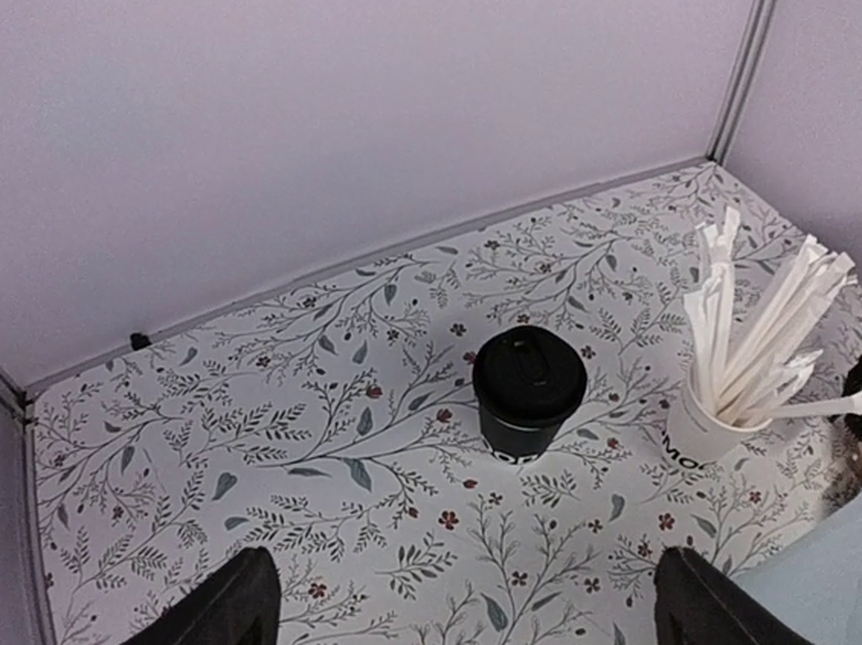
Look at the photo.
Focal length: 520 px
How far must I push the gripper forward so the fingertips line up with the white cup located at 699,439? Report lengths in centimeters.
25.9 cm
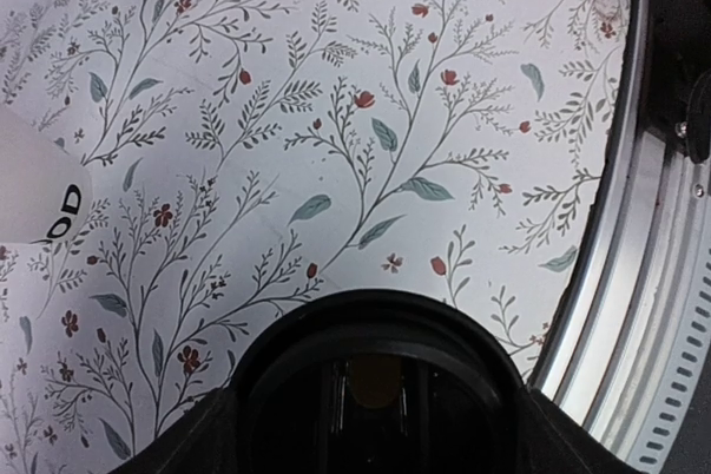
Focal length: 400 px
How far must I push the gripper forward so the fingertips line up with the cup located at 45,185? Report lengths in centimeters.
10.0 cm
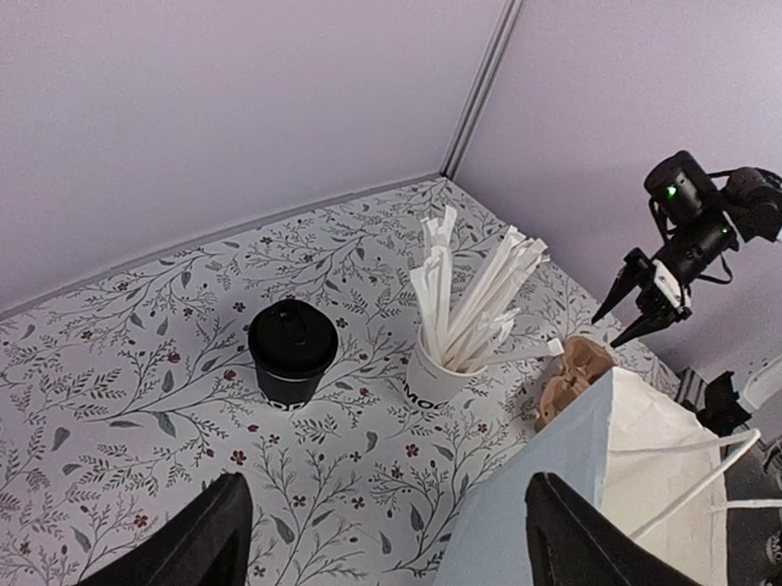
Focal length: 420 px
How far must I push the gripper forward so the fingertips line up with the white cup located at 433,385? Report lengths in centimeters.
29.7 cm
